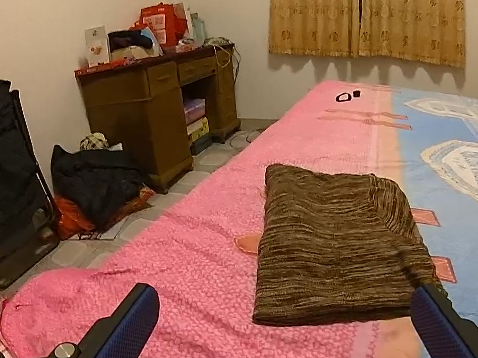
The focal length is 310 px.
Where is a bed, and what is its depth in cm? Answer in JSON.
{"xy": [230, 352], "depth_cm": 23.1}
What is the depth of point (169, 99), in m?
1.68
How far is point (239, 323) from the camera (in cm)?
25.9
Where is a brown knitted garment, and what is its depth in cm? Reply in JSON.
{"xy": [337, 248], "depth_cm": 32.4}
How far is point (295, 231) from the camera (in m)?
0.33
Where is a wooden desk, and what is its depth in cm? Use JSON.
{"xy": [151, 110], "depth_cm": 155.6}
